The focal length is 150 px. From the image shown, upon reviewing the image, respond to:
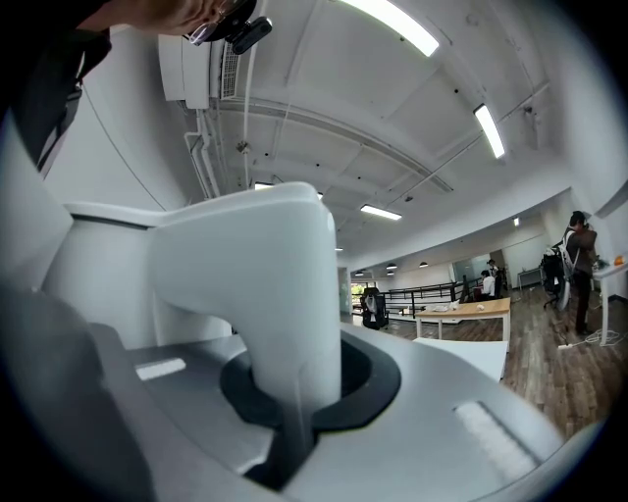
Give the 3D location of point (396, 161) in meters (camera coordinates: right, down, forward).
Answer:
(1.442, -1.564, 2.266)

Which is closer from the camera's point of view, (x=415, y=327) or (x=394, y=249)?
(x=415, y=327)

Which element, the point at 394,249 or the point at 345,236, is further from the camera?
the point at 345,236

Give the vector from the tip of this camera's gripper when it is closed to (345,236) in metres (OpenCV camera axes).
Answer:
(1.308, -0.535, 6.528)

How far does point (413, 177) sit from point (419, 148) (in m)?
0.947

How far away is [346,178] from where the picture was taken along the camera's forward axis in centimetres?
310.0

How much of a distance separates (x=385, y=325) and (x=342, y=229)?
4024mm

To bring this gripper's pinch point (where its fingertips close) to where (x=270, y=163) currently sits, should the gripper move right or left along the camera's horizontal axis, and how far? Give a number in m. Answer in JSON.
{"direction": "left", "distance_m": 0.907}

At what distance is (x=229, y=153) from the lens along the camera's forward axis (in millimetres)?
2207

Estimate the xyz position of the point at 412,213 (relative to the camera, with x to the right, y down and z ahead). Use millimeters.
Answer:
(2895, -1038, 3977)

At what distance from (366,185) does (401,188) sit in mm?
950

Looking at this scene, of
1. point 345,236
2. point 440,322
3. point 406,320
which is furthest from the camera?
point 345,236

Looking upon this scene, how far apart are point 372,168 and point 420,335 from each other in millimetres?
3038

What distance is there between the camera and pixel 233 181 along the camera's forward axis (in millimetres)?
3022

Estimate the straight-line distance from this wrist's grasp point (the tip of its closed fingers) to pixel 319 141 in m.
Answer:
2.740

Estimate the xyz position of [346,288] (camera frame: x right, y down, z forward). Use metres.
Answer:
(1.290, 1.817, 6.248)

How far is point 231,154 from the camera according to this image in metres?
2.234

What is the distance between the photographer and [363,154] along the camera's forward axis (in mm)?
2390

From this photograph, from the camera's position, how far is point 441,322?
1.739 metres

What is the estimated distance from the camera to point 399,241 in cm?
441.7

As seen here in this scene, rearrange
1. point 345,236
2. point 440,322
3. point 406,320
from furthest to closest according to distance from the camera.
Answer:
point 345,236 → point 406,320 → point 440,322

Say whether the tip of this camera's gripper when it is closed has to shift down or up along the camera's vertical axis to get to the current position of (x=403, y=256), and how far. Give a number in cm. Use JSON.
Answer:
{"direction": "down", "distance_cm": 23.6}

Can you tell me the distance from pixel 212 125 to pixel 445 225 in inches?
195.89

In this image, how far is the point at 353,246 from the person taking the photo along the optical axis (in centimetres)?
653.2

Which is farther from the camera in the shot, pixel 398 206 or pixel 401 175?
pixel 398 206

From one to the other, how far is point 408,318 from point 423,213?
3.217 meters

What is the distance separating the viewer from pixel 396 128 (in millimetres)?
1719
